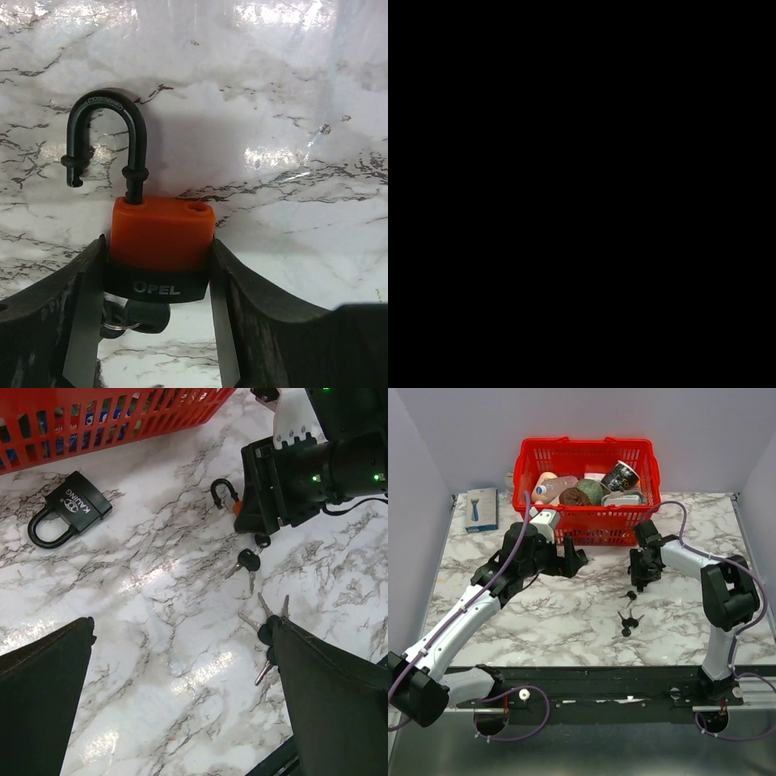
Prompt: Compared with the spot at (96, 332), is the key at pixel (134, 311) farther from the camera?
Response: Yes

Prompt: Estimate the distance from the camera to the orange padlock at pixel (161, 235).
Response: 126 mm

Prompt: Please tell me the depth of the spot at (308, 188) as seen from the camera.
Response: 139 mm

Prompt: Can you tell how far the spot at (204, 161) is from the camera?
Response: 132 mm

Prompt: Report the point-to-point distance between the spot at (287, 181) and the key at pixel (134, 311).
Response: 90 mm

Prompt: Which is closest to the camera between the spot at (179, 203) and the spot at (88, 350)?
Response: The spot at (88, 350)

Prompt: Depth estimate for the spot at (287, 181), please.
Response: 137 mm

